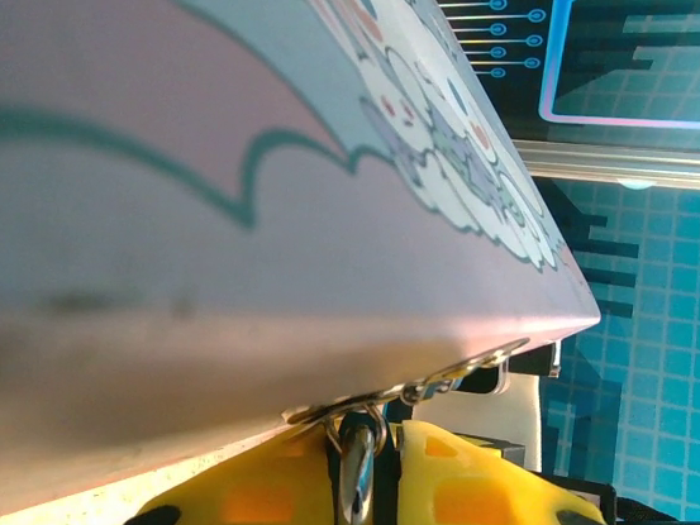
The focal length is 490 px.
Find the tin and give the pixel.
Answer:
[209,197]

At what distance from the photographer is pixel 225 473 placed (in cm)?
7.1

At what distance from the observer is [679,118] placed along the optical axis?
61.3 centimetres

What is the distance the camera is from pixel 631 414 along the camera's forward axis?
62.4cm

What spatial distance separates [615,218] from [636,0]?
31.7cm

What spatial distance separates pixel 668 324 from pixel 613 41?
1.216 feet

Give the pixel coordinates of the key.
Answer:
[357,469]

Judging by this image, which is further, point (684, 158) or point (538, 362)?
point (684, 158)

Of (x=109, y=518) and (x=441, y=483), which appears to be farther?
(x=109, y=518)

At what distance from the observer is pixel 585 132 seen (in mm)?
687

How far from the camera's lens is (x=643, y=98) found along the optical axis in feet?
1.952

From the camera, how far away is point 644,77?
563 millimetres

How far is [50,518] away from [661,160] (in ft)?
2.565

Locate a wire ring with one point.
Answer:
(461,375)

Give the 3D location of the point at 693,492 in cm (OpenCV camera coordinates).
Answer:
(41.7, 28.0, 57.9)

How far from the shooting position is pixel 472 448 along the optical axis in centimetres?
7.9

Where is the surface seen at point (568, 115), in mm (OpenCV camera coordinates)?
(296, -198, 659)

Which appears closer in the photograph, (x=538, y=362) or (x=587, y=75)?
(x=538, y=362)

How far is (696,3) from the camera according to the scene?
0.458 meters

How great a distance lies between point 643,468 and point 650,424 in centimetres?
5.6
